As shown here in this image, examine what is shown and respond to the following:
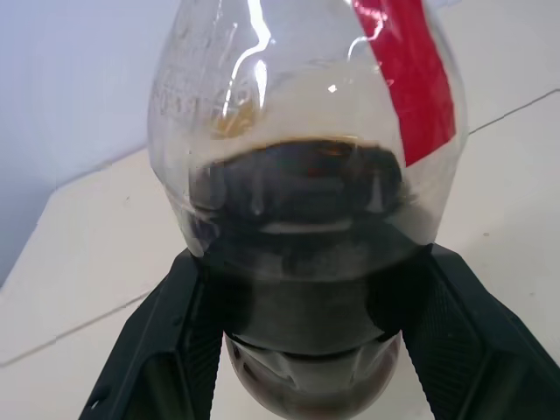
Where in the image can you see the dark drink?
[297,255]

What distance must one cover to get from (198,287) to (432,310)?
0.049m

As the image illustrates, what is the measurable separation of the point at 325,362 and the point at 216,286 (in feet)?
0.101

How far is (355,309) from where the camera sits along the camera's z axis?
7.3 cm

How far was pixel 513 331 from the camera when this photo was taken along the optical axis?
0.062 meters

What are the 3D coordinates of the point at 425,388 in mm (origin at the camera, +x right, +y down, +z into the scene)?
(31, 37, 72)

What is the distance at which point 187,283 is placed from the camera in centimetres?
7.3

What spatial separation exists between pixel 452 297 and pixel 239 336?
46 millimetres

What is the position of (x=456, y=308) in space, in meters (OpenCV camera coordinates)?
(0.033, 0.018, 0.065)

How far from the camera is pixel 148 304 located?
2.67 inches

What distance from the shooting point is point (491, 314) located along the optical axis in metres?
0.063

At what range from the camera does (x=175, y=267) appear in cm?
7.9

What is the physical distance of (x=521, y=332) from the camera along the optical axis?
0.203 feet

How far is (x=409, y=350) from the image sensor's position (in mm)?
80

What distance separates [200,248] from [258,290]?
1.6 centimetres
